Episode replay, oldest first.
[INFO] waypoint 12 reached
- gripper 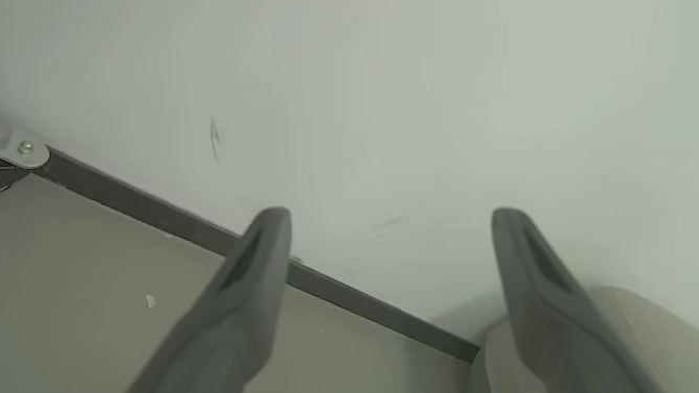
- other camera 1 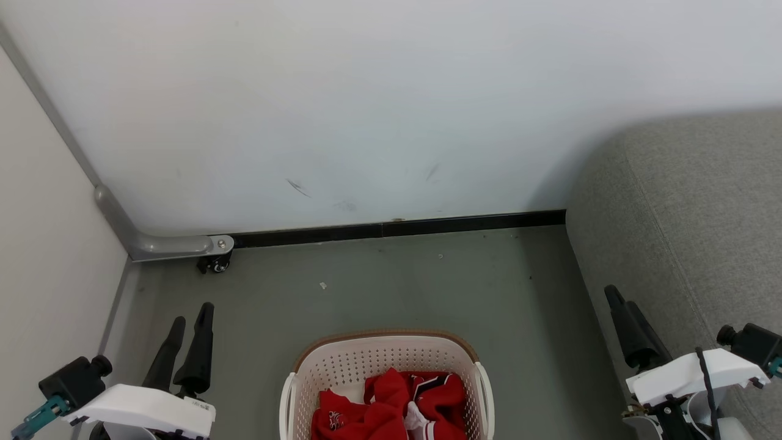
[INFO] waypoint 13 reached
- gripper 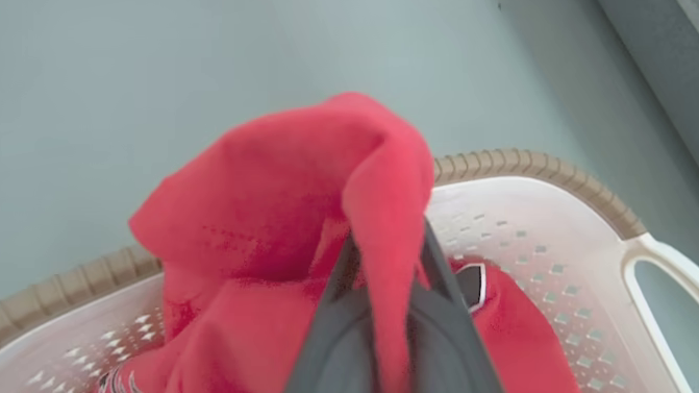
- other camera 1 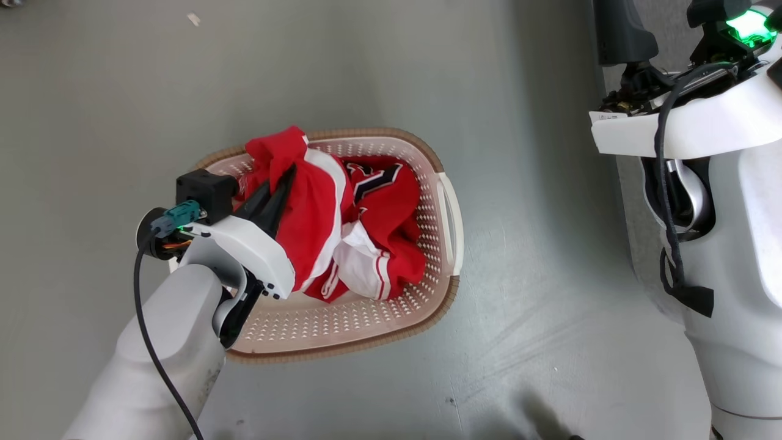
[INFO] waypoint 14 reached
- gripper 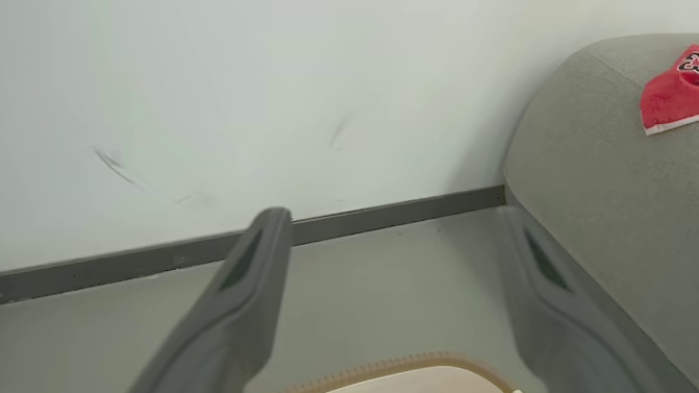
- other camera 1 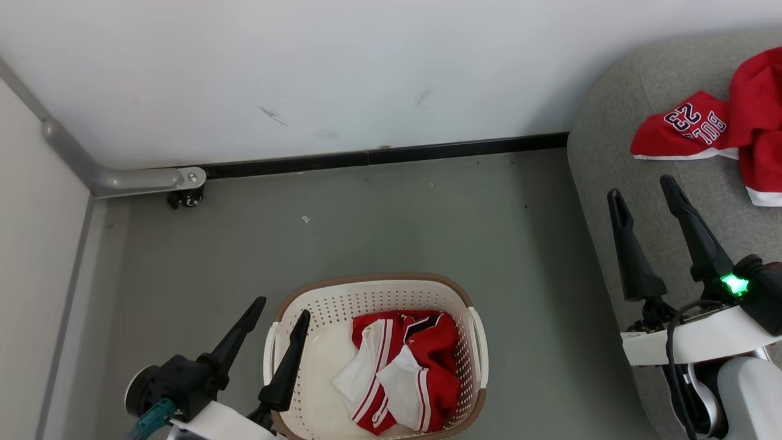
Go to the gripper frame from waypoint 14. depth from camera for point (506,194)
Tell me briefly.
Estimated at 791mm.
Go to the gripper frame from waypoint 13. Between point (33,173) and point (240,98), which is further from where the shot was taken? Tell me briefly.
point (240,98)
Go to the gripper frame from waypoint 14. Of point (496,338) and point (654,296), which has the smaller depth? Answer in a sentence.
That's point (654,296).
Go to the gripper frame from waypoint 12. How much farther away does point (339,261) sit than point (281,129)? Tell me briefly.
Roughly 153mm farther from the camera.
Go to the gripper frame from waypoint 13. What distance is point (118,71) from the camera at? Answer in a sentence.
The depth is 361mm.
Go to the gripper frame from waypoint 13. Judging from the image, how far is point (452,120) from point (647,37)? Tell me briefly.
About 173mm apart.
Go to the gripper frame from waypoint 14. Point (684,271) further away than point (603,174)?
No
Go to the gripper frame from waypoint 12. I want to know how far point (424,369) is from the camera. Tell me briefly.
Maybe 858mm.
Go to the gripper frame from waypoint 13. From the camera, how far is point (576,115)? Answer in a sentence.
It's roughly 421mm from the lens.
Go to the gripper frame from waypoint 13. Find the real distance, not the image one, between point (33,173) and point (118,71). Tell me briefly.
Roughly 87mm in a straight line.
